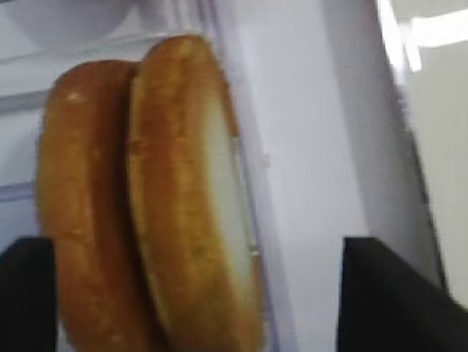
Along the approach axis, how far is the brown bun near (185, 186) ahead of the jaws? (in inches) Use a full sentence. Along the tool axis, the brown bun near (185, 186) sits beyond the tool tip by 1.9 inches.
